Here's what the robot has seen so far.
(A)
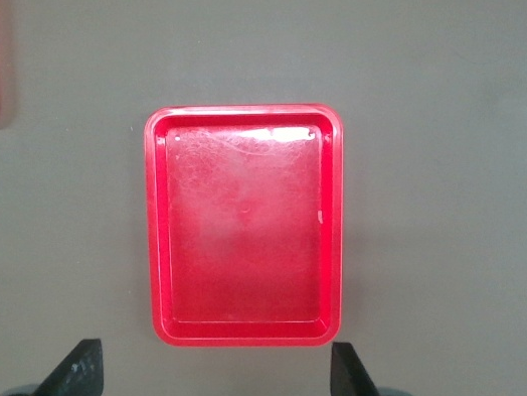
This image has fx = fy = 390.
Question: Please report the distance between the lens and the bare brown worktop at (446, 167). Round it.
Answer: about 56 centimetres

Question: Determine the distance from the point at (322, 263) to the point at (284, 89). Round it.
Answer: about 25 centimetres

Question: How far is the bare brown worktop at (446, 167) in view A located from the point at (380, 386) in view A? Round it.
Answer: about 34 centimetres

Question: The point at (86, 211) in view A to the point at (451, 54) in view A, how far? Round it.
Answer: about 56 centimetres

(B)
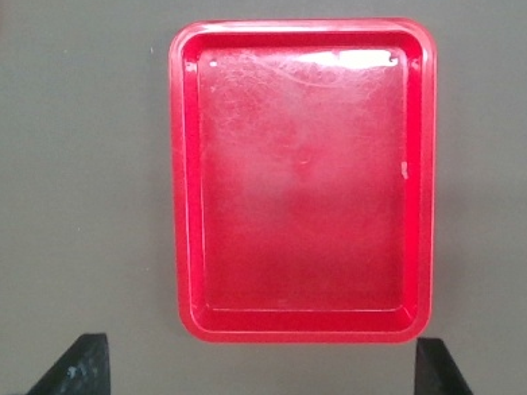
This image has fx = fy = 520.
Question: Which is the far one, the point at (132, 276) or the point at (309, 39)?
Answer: the point at (132, 276)

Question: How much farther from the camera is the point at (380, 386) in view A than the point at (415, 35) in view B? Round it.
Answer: 9 centimetres

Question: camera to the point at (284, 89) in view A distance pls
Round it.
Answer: about 54 centimetres

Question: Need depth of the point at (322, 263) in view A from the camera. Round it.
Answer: about 56 centimetres

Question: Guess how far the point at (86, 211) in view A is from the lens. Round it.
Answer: about 55 centimetres

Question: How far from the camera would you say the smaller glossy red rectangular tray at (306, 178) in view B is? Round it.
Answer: about 56 centimetres

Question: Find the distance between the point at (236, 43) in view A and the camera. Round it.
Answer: about 54 centimetres

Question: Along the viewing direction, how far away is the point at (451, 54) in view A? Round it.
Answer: about 54 centimetres

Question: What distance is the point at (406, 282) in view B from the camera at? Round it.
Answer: about 56 centimetres

